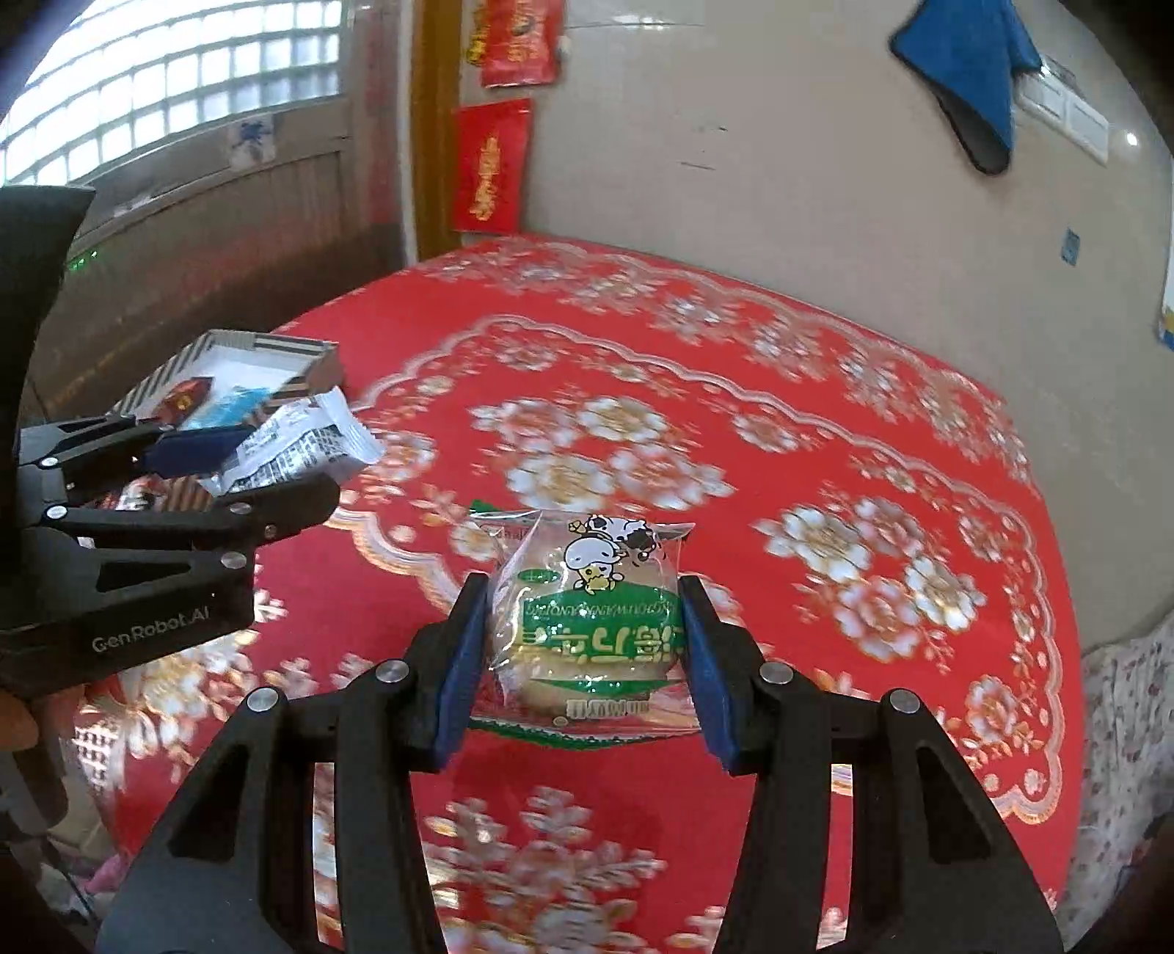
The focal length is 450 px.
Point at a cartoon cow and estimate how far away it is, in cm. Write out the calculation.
Position in the image: (593, 558)
Endpoints: (594, 536), (594, 593)
Size in pixels = 593 - 536 = 57 px
Real size ≈ 1.4 cm
Distance from the camera = focal length · real size / size in pixels = 450 · 1.4 / 57 = 11.1 cm
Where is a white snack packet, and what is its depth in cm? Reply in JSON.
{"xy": [312, 435], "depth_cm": 15.0}
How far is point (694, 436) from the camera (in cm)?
30.6
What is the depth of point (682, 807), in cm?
14.0
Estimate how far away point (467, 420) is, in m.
0.304
